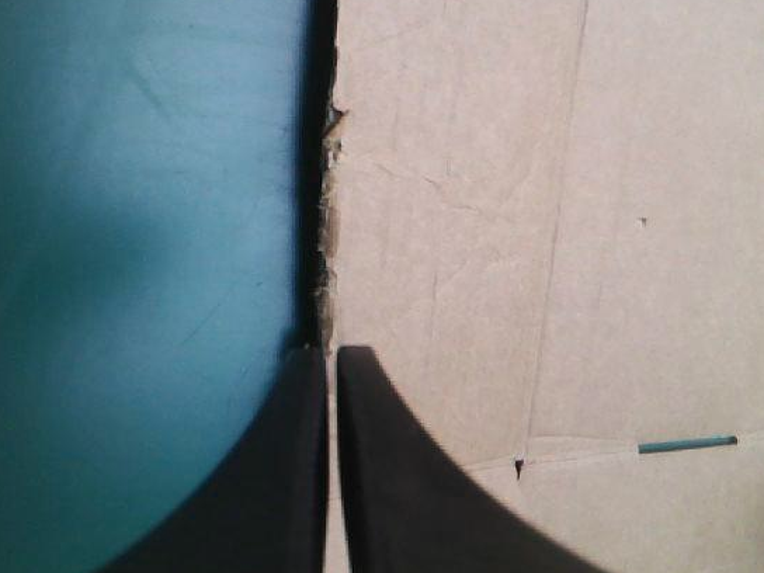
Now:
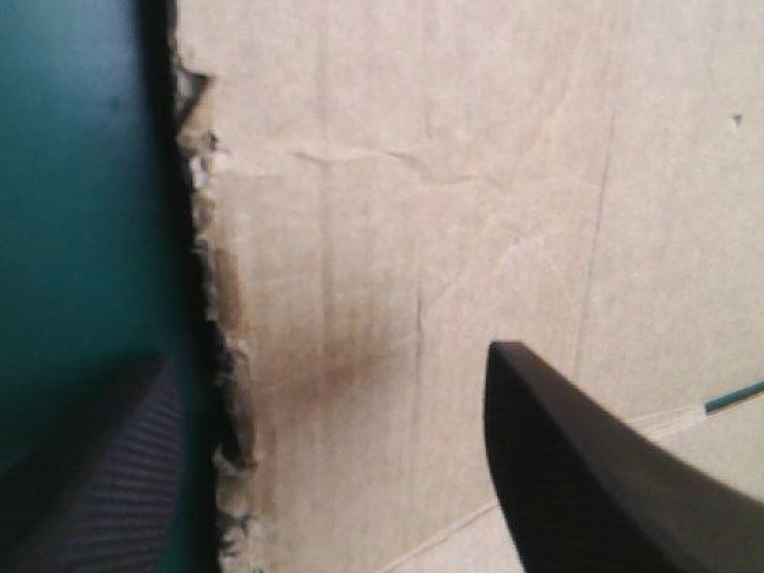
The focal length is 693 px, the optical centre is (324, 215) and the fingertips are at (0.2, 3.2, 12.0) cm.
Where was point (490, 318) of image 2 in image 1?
[478, 308]
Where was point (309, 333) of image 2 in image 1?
[371, 274]
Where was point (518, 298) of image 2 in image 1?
[497, 301]
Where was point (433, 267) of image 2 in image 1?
[445, 258]
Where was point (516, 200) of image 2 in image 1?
[497, 231]
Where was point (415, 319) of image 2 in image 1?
[432, 289]
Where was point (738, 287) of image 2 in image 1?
[655, 348]
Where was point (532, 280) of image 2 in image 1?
[506, 291]
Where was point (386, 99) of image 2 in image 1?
[427, 148]
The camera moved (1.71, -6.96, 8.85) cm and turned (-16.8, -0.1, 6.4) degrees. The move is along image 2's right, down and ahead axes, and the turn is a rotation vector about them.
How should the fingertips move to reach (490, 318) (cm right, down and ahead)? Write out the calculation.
Match in image 1: (478, 308)
Lens distortion: small
Corrected for the turn = (478, 308) rotated by (16.8, 0.1, -6.4) degrees = (478, 86)
Parallax in y = 86 - 318 = -232 px
Pixels from centre = 86 - 215 = -129 px
Depth = (focal length * move down - pixels from centre * move ahead) / parallax = (693 * (-6.96) - (-129) * 8.85) / (-232) = (-4823.28 - (-1141.65)) / (-232) = -3681.63 / (-232) = 15.9 cm
Right of the camera = (x - centre x) * depth / focal length = (490 - 324) * 15.9 / 693 = 3.8 cm
Down from the camera = (y - centre y) * depth / focal length = (318 - 215) * 15.9 / 693 = 2.4 cm
Offset = (right, down, depth) - fingertips = (3.8, 2.4, 15.9) - (0.2, 3.2, 12.0) = (3.6, -0.8, 3.9) cm
Is that point where the fingertips would close? no
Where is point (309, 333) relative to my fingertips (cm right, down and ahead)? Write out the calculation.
Match in image 1: (371, 274)
Lens distortion: small
Corrected for the turn = (371, 274) rotated by (16.8, 0.1, -6.4) degrees = (368, 63)
Parallax in y = 63 - 333 = -270 px
Pixels from centre = 63 - 215 = -152 px
Depth = (focal length * move down - pixels from centre * move ahead) / parallax = (693 * (-6.96) - (-152) * 8.85) / (-270) = (-4823.28 - (-1345.2)) / (-270) = -3478.08 / (-270) = 12.9 cm
Right of the camera = (x - centre x) * depth / focal length = (309 - 324) * 12.9 / 693 = -0.3 cm
Down from the camera = (y - centre y) * depth / focal length = (333 - 215) * 12.9 / 693 = 2.2 cm
Offset = (right, down, depth) - fingertips = (-0.3, 2.2, 12.9) - (0.2, 3.2, 12.0) = (-0.5, -1.0, 0.9) cm
Is that point where the fingertips would close? maybe
